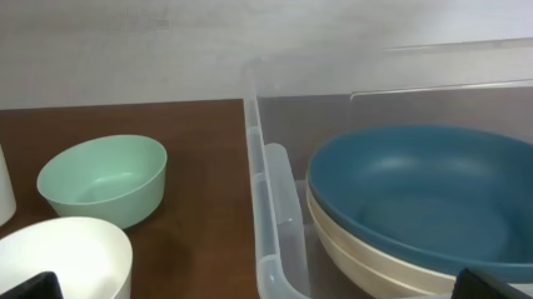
Tell me which is closer to the gripper's fingertips, the blue bowl at (459, 198) or the white bowl at (76, 247).
Answer:
the white bowl
Using the mint green bowl at (101, 180) as the anchor, which vertical direction in the image is the white bowl at (76, 247)? Answer up or down.
Answer:
down
Assess: does a 50 centimeters forward motion of the gripper leave the fingertips short of the mint green bowl at (101, 180)? Write 1 for yes and 0 for no.
Answer:
0
Would moving right or moving left take the gripper away from the mint green bowl at (101, 180)?
Answer:
right
